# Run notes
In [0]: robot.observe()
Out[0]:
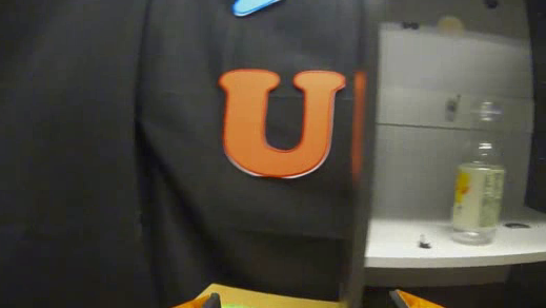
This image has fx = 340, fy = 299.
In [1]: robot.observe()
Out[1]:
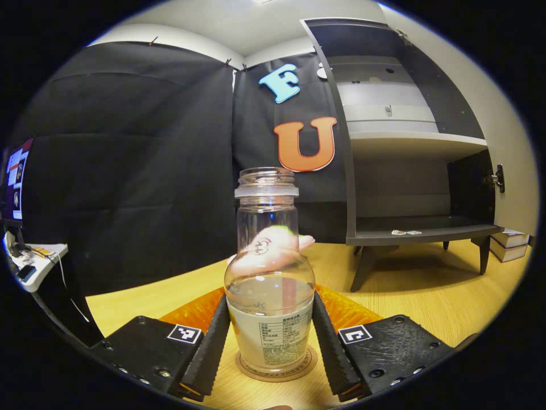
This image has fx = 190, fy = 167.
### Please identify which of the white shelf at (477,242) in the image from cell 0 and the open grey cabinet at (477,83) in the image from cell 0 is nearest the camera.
Of the open grey cabinet at (477,83) in the image from cell 0 and the white shelf at (477,242) in the image from cell 0, the one nearer the lens is the white shelf.

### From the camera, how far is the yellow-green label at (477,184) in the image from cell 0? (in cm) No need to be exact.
The photo places the yellow-green label at (477,184) in the image from cell 0 at a depth of 33 centimeters.

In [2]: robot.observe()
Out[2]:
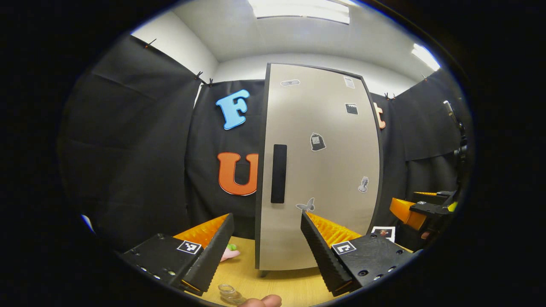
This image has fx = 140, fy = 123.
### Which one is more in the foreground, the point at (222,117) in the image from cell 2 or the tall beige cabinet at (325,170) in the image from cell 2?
Between the point at (222,117) in the image from cell 2 and the tall beige cabinet at (325,170) in the image from cell 2, the one closer to the camera is the tall beige cabinet at (325,170) in the image from cell 2.

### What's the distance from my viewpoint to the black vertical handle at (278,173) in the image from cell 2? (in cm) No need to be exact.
Along the camera's viewing axis, the black vertical handle at (278,173) in the image from cell 2 is 33 centimeters out.

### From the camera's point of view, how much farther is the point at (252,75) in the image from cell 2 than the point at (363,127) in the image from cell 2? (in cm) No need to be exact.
The depth gap between the point at (363,127) in the image from cell 2 and the farther point at (252,75) in the image from cell 2 is 102 centimeters.

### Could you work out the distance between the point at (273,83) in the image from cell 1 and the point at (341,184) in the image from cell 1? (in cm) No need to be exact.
The Euclidean distance from the point at (273,83) in the image from cell 1 to the point at (341,184) in the image from cell 1 measures 79 centimeters.

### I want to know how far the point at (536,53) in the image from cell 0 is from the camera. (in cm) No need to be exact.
The point at (536,53) in the image from cell 0 has a depth from the camera of 46 centimeters.

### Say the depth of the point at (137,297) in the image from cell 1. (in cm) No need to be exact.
The photo places the point at (137,297) in the image from cell 1 at a depth of 26 centimeters.

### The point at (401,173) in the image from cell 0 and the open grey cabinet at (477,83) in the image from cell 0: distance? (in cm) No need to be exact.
The Euclidean distance from the point at (401,173) in the image from cell 0 to the open grey cabinet at (477,83) in the image from cell 0 measures 23 centimeters.

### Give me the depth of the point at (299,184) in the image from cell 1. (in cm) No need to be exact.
From where the picture was taken, the point at (299,184) in the image from cell 1 is about 76 centimeters away.

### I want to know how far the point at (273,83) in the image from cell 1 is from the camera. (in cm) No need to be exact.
From where the picture was taken, the point at (273,83) in the image from cell 1 is about 84 centimeters away.

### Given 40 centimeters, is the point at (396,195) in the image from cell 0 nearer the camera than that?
No.

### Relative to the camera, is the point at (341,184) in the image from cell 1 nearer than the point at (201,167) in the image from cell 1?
Yes.

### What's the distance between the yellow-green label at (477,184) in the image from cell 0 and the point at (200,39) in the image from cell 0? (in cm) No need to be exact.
From the yellow-green label at (477,184) in the image from cell 0 to the point at (200,39) in the image from cell 0 it is 76 centimeters.

